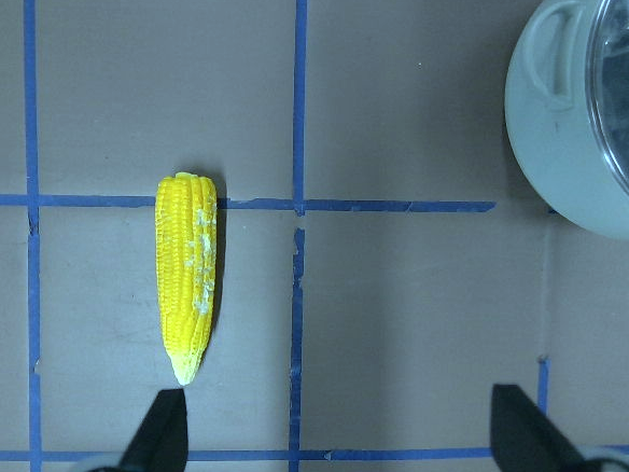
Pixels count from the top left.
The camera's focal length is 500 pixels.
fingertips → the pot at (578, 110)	29.5 centimeters.
